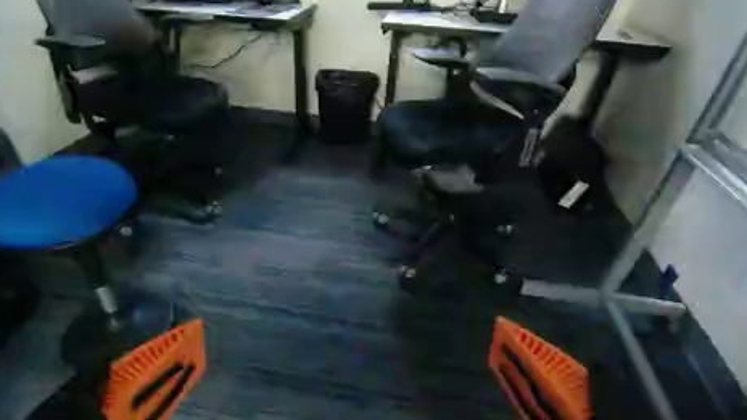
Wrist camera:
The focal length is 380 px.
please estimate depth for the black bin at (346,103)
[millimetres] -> Its depth is about 2317 millimetres.
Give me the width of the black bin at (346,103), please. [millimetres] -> About 328 millimetres across.
